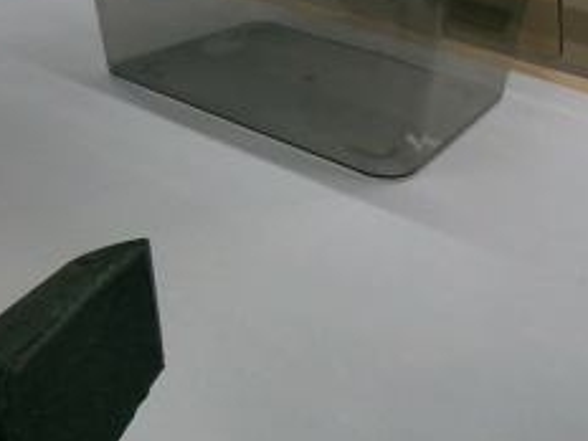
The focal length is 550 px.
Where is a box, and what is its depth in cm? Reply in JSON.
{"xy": [328, 29], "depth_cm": 24.5}
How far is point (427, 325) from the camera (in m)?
0.198
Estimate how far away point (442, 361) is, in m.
0.185
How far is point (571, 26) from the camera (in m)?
1.353
